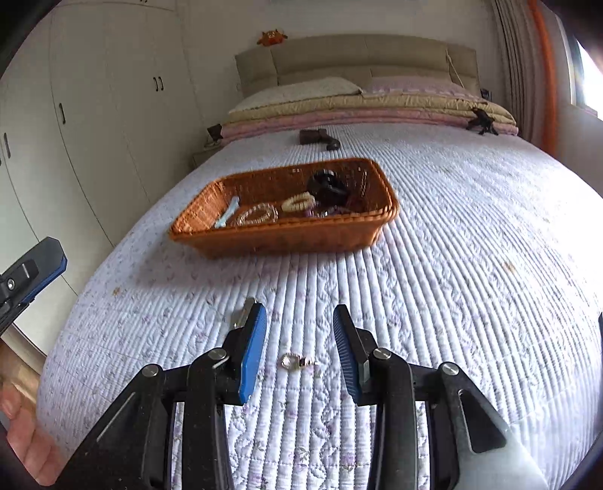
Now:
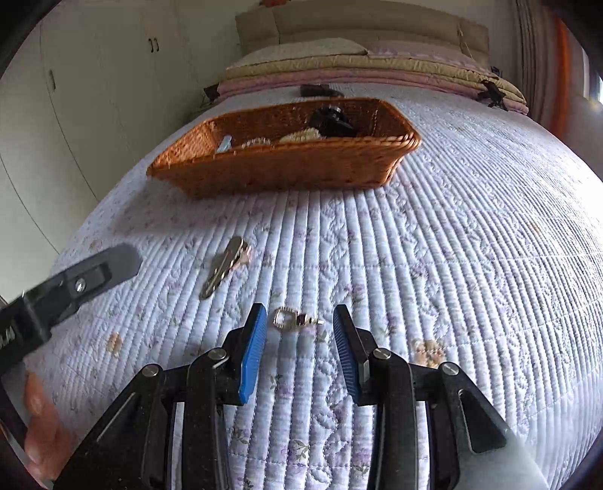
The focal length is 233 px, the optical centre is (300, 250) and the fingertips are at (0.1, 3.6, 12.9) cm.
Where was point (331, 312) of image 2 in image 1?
[325, 356]
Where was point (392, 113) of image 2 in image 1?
[379, 178]
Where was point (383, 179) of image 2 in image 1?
[370, 242]
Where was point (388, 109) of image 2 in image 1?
[376, 172]
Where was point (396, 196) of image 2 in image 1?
[380, 256]
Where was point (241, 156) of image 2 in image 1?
[251, 231]
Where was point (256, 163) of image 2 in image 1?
[264, 237]
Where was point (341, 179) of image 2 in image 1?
[334, 244]
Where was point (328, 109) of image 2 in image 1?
[322, 174]
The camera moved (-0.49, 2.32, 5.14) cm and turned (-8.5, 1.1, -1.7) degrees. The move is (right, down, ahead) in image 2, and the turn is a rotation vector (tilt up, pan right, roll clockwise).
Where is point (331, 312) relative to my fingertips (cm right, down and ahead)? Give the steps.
In image 1: (325, 356)
Lens distortion: small
Corrected for the turn = (325, 356) rotated by (8.5, -1.1, 1.7) degrees = (317, 317)
Disparity in x = 317 - 331 = -14 px
Pixels from centre = 317 - 300 = 17 px
Depth = (focal length × move right - pixels from centre × move ahead) / disparity = (233 × (-0.49) - 17 × 5.14) / (-14) = (-114.17 - 87.38) / (-14) = -201.55 / (-14) = 14.4 cm
Right of the camera = (x - centre x) × depth / focal length = (331 - 300) × 14.4 / 233 = 1.9 cm
Down from the camera = (y - centre y) × depth / focal length = (312 - 250) × 14.4 / 233 = 3.8 cm
Offset = (right, down, depth) - fingertips = (1.9, 3.8, 14.4) - (0.1, 3.6, 12.9) = (1.8, 0.2, 1.5) cm
If I closed now, would that point be between the fingertips? maybe
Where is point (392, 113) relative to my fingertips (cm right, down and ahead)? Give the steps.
In image 1: (379, 178)
Lens distortion: too large to triangulate
Depth by eye ≈ 21.5 cm
Right of the camera ≈ 10.5 cm
Down from the camera ≈ -15.6 cm
Offset = (right, down, depth) - fingertips = (10.5, -15.6, 21.5) - (0.1, 3.6, 12.9) = (10.4, -19.2, 8.6) cm
If I closed now, would that point be between the fingertips? no
